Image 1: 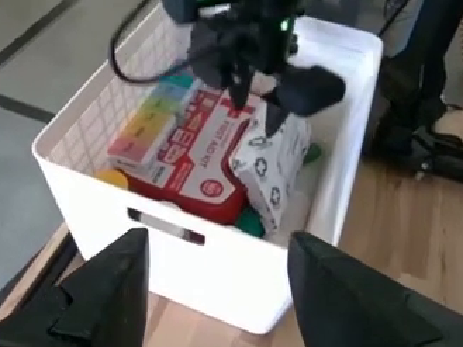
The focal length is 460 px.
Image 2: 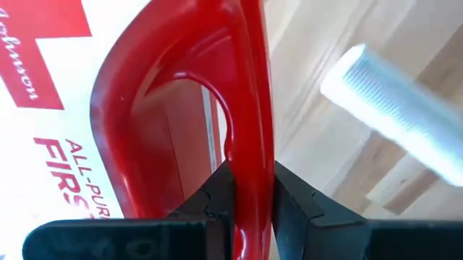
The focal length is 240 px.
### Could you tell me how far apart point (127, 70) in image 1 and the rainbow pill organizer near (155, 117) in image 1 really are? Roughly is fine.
Approximately 0.08 m

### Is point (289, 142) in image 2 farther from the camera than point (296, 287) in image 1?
Yes

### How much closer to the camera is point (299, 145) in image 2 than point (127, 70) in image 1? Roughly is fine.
0.30 m

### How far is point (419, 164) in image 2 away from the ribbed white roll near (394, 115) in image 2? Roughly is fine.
Approximately 0.09 m

